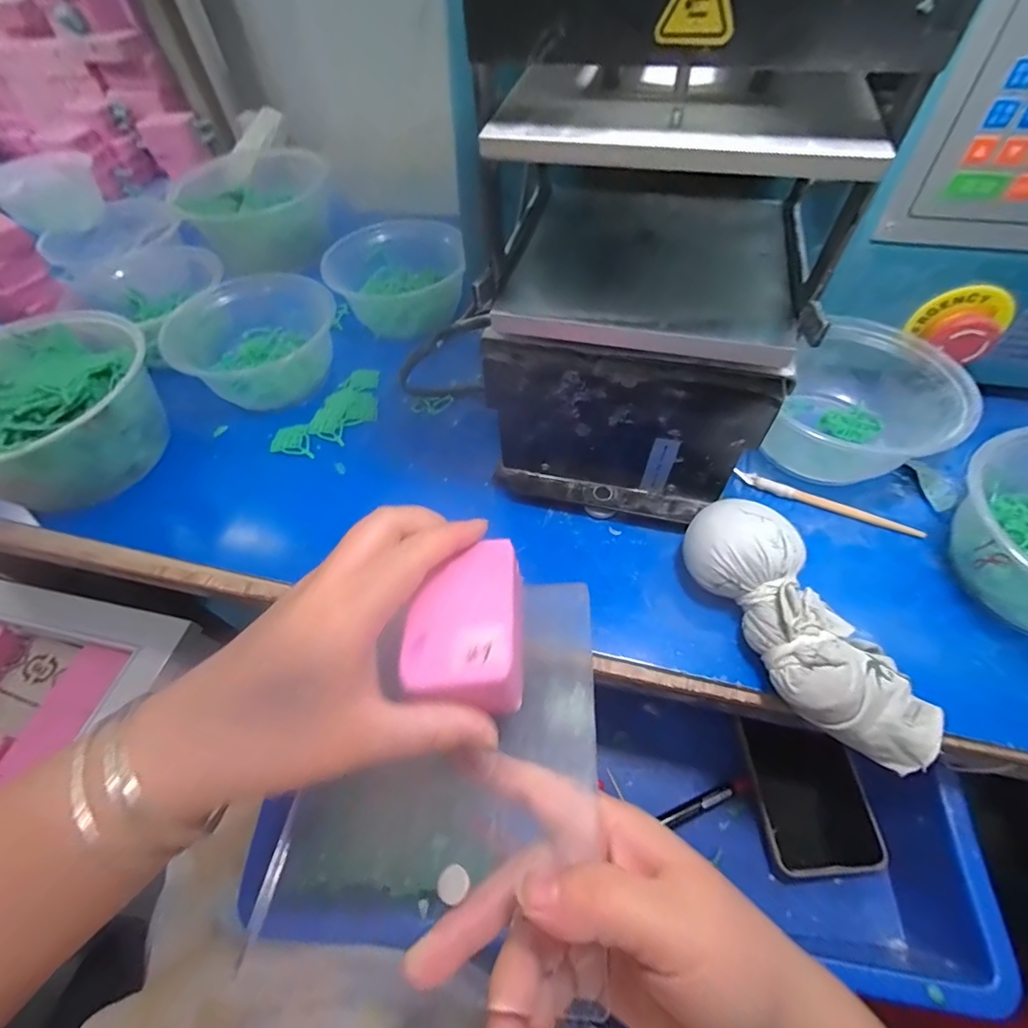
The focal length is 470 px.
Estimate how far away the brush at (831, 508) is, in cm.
32.4
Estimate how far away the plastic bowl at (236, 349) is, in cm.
41.7
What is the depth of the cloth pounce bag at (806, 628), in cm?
25.6
